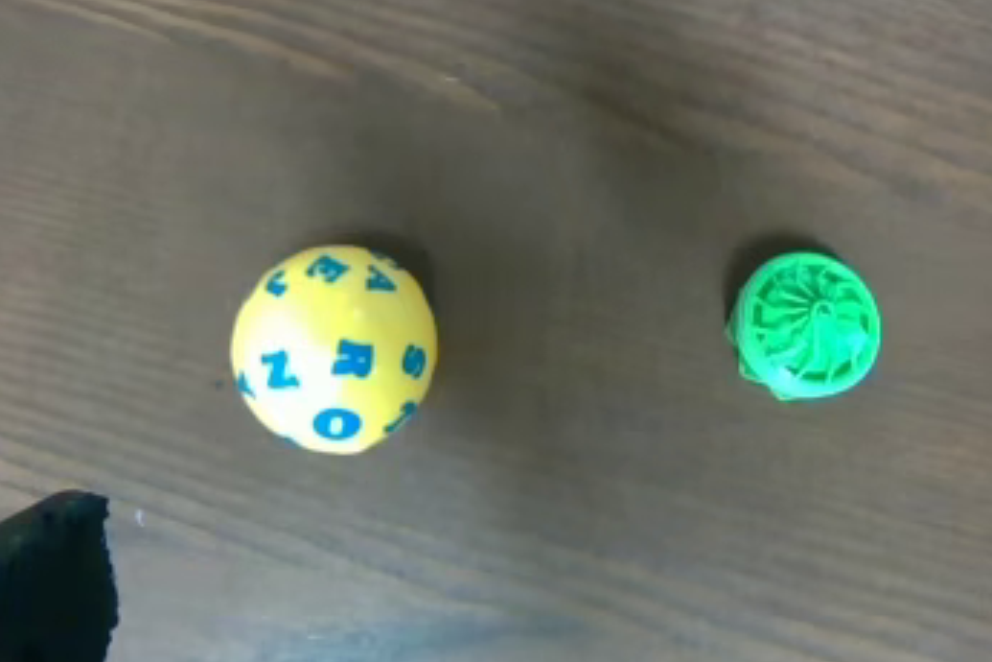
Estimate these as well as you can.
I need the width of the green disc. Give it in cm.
5.3 cm
